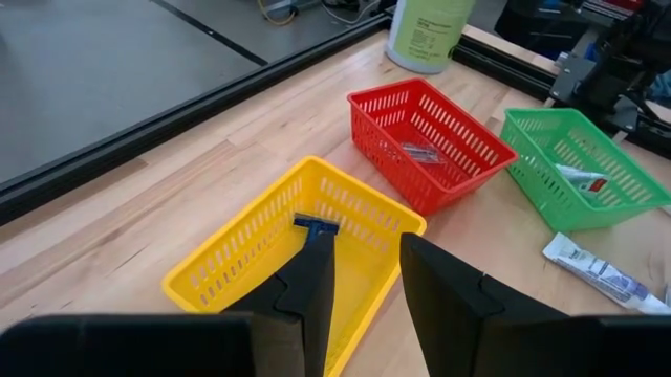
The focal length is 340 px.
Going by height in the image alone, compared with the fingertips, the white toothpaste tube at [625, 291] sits lower.
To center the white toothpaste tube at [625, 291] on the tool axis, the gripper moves 0.24 m right and 0.13 m down.
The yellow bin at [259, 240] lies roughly 0.17 m from the fingertips.
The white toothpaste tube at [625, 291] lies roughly 0.31 m from the fingertips.
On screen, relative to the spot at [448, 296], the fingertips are higher.
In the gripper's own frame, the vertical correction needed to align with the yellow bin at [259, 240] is 0.07 m down.
